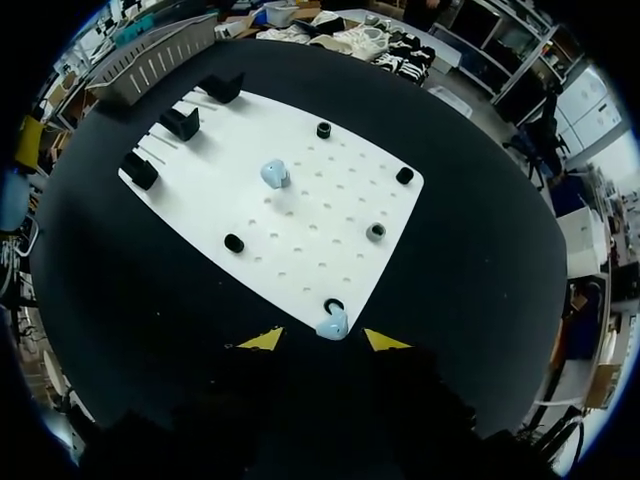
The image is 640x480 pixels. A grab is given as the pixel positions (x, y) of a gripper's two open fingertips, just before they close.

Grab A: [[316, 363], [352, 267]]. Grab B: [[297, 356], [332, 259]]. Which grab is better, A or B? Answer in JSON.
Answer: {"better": "A", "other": "slips"}

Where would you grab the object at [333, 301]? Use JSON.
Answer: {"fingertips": [[304, 304], [358, 324]]}

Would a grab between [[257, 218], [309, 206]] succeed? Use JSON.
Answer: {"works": false, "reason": "slips"}

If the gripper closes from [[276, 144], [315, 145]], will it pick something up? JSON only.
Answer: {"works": false, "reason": "misses"}

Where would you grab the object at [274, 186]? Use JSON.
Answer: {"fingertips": [[252, 194], [301, 181]]}

